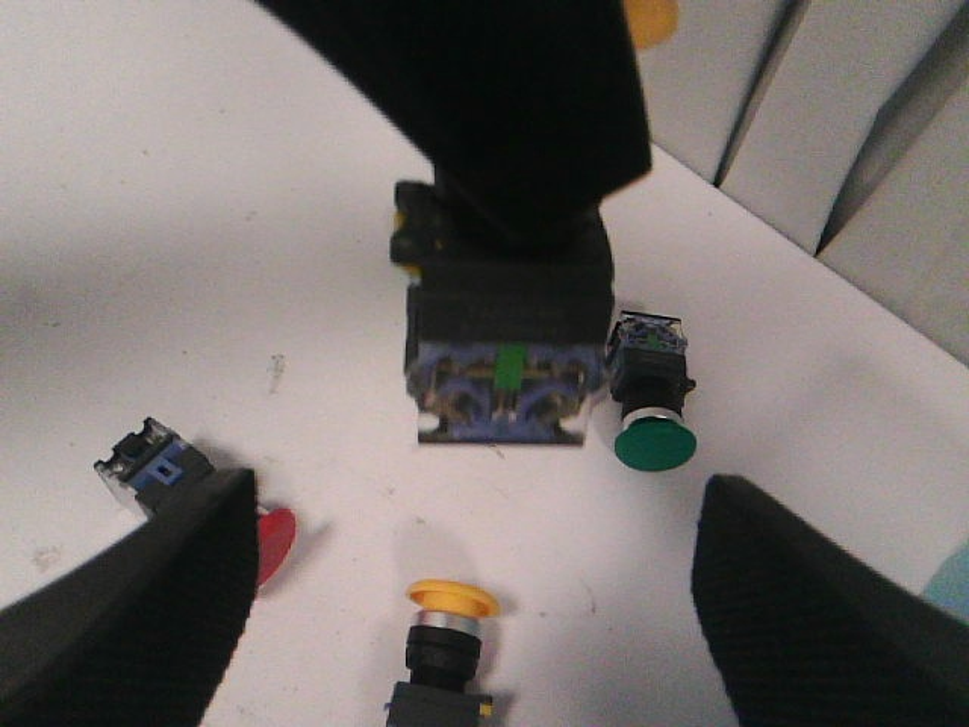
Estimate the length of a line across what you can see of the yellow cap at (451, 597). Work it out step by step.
Physical size ≈ 3.8 cm
Edge pixels: (407, 589), (498, 606)
Size in pixels = √((498 - 407)² + (606 - 589)²) = 93 px
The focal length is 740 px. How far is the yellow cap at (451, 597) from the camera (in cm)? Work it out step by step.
Distance = focal length × physical size / size in pixels = 740 × 3.8 / 93 = 30.2 cm
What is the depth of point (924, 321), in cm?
44.8
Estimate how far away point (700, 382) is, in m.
0.415
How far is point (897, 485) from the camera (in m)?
0.396
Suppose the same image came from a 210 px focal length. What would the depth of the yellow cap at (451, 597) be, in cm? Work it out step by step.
Distance = focal length × physical size / size in pixels = 210 × 3.8 / 93 = 8.6 cm
